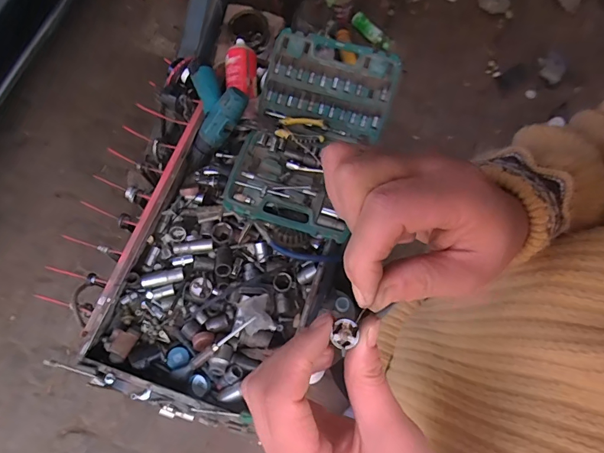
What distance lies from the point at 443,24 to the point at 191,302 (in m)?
1.701

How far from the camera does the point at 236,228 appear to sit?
0.777 metres

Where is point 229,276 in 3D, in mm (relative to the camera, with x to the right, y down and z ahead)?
(-135, 94, 759)

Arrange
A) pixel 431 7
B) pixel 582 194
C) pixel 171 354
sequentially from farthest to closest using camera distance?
pixel 431 7, pixel 171 354, pixel 582 194

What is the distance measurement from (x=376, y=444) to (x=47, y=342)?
1471 millimetres

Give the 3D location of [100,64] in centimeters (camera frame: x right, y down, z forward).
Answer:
(-74.2, -59.6, 149.2)

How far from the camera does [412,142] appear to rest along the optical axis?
1637 millimetres

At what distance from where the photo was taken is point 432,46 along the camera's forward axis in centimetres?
179.3

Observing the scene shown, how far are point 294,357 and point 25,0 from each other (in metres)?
1.575

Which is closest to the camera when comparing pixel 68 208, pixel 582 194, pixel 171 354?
pixel 582 194

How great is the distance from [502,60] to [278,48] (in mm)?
1450

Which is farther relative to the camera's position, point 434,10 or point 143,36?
point 434,10

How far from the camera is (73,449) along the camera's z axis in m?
1.256

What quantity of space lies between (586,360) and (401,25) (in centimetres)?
183.9

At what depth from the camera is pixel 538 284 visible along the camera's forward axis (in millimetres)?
256

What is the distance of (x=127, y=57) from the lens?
60.30 inches

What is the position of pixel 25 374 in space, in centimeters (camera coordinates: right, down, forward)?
(-88.7, 47.4, 130.6)

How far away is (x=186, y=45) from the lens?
1517 mm

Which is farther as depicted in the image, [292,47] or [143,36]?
[143,36]

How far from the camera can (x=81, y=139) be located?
1.528 meters

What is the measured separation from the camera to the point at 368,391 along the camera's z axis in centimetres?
20.2

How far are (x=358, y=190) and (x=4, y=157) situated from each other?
169.4 centimetres

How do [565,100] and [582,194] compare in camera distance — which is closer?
[582,194]
